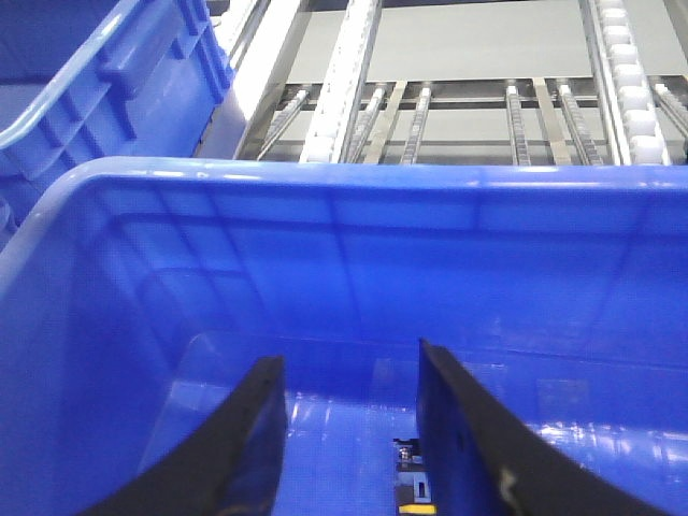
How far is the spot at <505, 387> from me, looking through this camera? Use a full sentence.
The camera sees the spot at <505, 387> at a depth of 32.4 centimetres.
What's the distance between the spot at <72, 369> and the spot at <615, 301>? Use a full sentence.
The distance of the spot at <72, 369> from the spot at <615, 301> is about 28.0 centimetres.
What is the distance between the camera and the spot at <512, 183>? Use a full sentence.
From where the picture was taken, the spot at <512, 183> is about 22.5 centimetres away.
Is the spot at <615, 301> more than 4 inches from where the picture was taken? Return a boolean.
True
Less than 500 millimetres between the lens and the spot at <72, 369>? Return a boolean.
True
